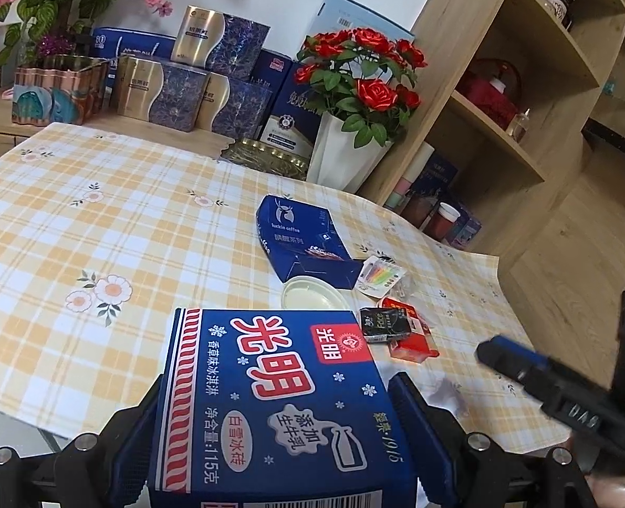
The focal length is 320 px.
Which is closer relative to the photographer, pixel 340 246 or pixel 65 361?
pixel 65 361

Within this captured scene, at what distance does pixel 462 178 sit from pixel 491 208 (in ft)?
0.666

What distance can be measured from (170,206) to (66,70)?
64.8cm

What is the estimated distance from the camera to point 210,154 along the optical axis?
68.8cm

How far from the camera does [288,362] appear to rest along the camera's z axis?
104 millimetres

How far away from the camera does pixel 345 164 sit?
70.7 centimetres

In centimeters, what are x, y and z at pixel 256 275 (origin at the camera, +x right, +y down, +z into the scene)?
(-6.9, 2.6, 39.3)

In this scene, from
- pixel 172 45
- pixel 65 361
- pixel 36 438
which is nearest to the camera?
pixel 65 361

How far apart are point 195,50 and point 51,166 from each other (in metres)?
0.479

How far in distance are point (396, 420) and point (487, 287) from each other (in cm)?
84.5

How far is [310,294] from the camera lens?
413 millimetres

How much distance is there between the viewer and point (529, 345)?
674 mm

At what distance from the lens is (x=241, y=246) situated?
1.392ft

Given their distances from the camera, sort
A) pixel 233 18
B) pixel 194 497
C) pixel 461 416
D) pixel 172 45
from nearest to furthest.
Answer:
pixel 194 497 < pixel 461 416 < pixel 233 18 < pixel 172 45

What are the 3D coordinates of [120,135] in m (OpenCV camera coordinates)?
(-0.369, -0.246, 0.528)

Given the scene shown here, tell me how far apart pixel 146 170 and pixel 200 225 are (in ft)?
0.528

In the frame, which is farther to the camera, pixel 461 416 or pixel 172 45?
pixel 172 45

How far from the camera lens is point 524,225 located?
81.7 cm

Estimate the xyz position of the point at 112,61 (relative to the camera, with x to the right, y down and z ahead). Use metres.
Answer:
(-0.509, -0.540, 0.630)

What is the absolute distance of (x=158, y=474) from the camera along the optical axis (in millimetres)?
59

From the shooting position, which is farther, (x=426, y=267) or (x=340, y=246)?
(x=426, y=267)

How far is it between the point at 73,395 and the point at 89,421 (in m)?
0.025

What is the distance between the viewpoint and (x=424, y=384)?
0.378m
